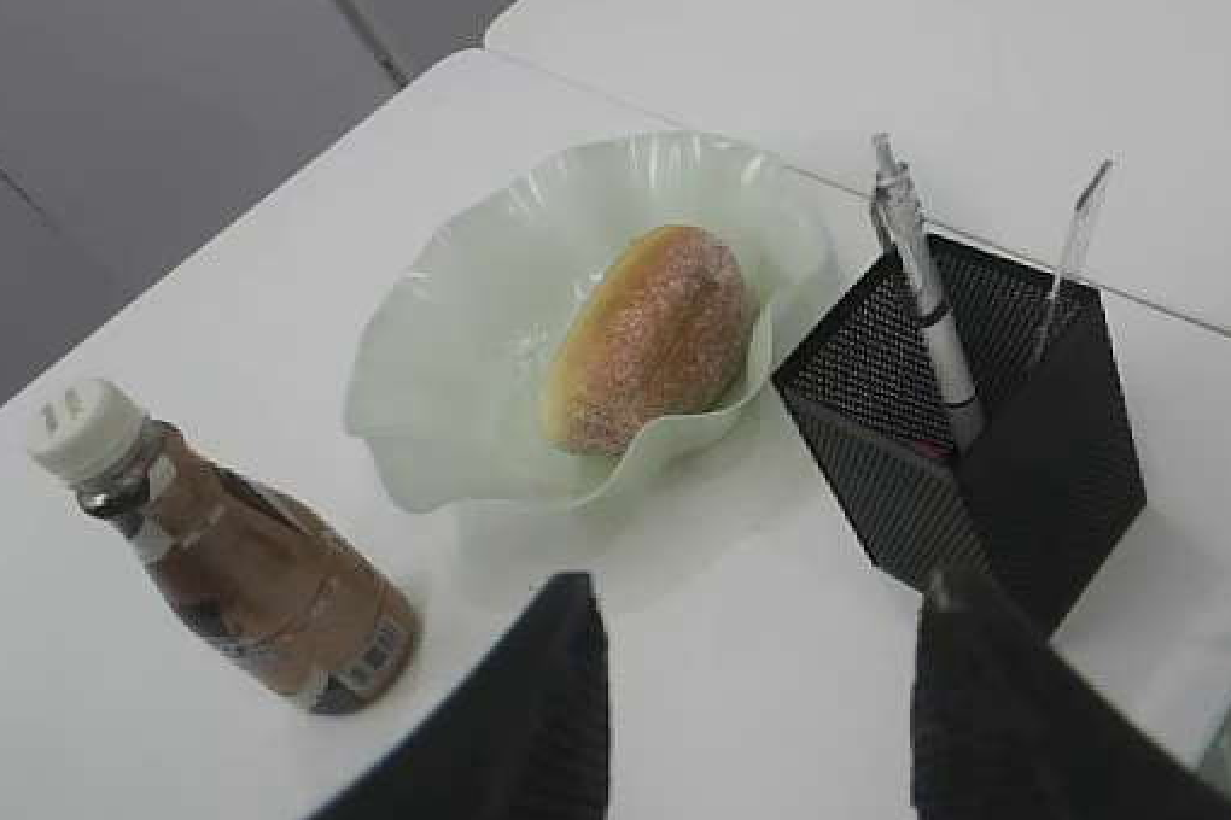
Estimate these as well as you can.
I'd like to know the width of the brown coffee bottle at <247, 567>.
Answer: 5.1 centimeters
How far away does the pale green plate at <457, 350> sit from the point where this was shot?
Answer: 56.1 centimeters
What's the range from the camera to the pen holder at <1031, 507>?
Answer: 34.8 centimeters
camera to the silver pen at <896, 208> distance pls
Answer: 36.2 centimeters
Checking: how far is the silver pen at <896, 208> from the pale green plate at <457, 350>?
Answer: 27.6 centimeters
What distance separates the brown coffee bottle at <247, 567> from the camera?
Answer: 41.5 centimeters
